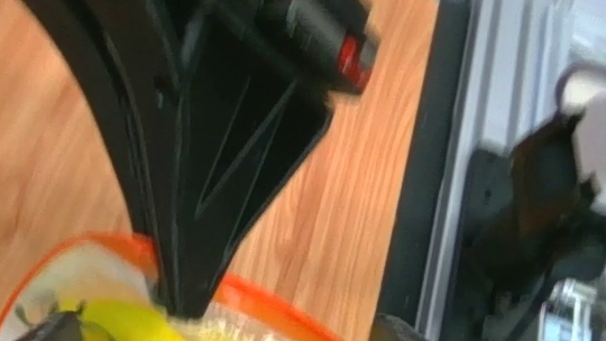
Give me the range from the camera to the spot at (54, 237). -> 45.7 cm
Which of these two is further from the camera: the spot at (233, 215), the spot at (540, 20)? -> The spot at (540, 20)
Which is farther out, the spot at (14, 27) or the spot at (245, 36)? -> The spot at (14, 27)
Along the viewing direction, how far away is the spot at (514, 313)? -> 53.3 cm
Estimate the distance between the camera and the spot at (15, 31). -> 52.1 cm
